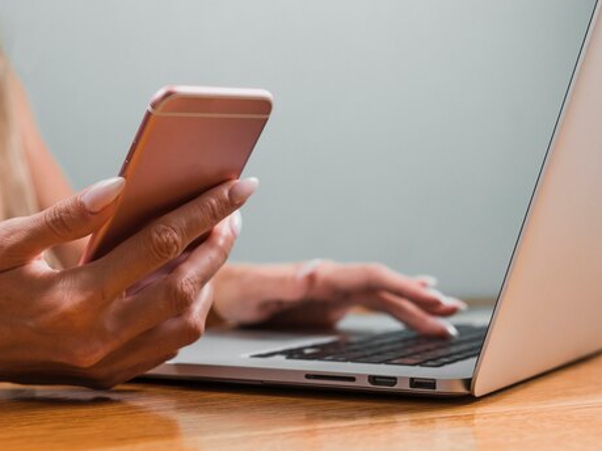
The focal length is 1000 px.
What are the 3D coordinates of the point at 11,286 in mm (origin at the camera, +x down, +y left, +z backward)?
(38, 180, -619)

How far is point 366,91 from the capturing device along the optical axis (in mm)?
2024

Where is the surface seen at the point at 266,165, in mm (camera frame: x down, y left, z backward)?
(-115, 65, -1926)

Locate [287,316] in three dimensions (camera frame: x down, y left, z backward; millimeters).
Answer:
(101, 15, -1113)

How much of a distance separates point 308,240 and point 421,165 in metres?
0.28

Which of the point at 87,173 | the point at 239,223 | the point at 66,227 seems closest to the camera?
the point at 66,227

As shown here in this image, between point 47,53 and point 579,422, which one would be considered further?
point 47,53

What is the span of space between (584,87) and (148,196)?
27cm

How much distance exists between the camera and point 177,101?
0.57 metres

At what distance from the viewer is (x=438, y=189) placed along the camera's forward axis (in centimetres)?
203

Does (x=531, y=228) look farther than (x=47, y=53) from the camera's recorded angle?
No

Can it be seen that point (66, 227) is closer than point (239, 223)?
Yes

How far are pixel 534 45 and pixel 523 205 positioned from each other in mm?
335

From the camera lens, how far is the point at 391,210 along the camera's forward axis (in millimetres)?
2005

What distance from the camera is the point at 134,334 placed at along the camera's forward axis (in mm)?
657

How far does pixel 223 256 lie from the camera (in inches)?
28.2

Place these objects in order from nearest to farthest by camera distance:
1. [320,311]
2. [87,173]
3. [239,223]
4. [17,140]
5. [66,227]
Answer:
[66,227] < [239,223] < [320,311] < [17,140] < [87,173]

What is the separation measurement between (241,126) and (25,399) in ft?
0.78

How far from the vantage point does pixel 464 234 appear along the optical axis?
2.03m

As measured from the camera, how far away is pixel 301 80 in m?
1.98

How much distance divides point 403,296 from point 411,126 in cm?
101

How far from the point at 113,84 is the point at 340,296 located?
0.92m

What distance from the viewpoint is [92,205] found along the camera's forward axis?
582mm
